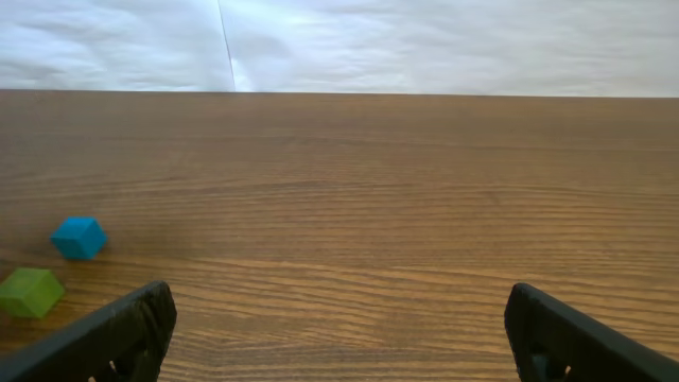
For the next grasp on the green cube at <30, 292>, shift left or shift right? Confirmed: left.
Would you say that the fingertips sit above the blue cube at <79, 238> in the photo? No.
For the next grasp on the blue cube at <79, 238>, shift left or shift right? Confirmed: left.
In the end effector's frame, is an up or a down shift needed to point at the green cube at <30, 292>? Go down.
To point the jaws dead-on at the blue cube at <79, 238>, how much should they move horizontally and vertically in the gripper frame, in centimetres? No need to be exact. Move 23 centimetres left and 10 centimetres down.
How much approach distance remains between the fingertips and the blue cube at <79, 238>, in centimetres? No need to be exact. Around 17 centimetres forward.
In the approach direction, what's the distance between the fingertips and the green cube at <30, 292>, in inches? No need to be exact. Around 4 inches to go.
